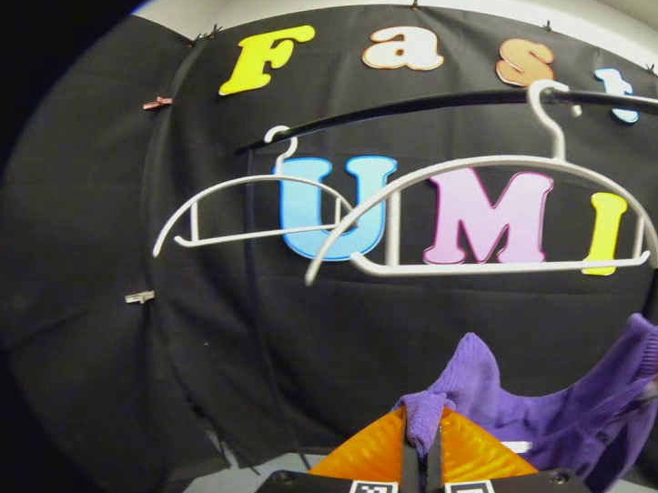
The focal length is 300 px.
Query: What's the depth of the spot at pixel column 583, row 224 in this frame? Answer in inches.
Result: 23.4 in.
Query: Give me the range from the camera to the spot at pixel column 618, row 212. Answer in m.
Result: 0.552 m.
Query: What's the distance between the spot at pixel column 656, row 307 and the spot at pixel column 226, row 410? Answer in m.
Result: 1.690 m.
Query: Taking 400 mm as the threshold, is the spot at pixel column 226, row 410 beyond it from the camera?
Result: Yes.
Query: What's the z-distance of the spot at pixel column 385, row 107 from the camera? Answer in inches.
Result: 10.3 in.
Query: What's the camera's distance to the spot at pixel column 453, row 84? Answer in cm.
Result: 64.1 cm.
